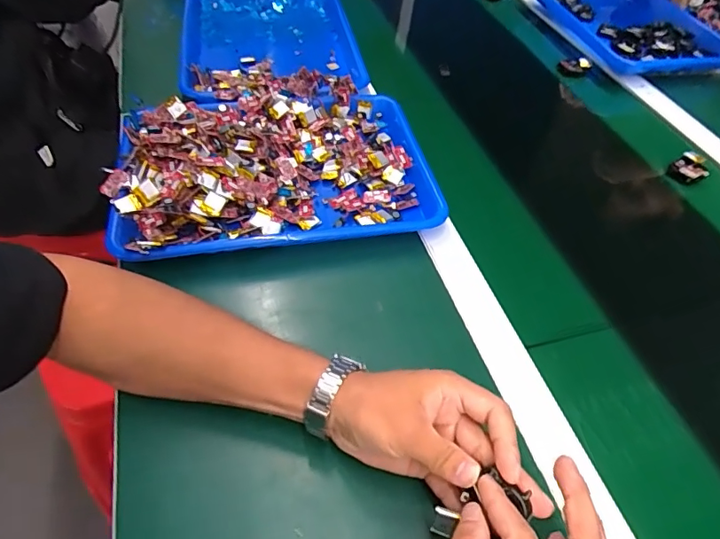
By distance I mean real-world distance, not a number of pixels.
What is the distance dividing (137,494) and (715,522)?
0.397m

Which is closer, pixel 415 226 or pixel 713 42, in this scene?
pixel 415 226

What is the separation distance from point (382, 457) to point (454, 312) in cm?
16.1

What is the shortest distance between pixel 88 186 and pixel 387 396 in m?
0.688

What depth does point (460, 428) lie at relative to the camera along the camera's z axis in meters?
0.330

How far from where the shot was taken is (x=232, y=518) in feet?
1.147

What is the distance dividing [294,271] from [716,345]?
1146mm

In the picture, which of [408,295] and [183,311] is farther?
[408,295]

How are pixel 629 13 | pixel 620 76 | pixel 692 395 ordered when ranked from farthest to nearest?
pixel 692 395 > pixel 629 13 > pixel 620 76

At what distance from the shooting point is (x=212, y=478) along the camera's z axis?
1.195 ft

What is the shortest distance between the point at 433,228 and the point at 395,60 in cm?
91.8

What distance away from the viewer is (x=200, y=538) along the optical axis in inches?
13.41

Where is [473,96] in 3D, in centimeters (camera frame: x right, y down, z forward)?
(25.3, -38.8, 113.5)

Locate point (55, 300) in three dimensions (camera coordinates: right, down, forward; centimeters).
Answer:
(-21.6, 2.2, 35.9)

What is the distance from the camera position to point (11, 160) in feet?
2.512

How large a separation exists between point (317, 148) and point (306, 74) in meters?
0.125

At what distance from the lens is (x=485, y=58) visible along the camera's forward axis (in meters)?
1.030

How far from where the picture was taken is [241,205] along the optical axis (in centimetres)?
51.1

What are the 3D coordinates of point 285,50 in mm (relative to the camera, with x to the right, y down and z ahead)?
(-112, -331, 767)

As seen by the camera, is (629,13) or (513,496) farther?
(629,13)

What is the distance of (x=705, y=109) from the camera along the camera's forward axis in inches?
31.88

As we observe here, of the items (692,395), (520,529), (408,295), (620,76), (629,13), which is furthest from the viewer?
(692,395)

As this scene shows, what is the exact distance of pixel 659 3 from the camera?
102.4 cm
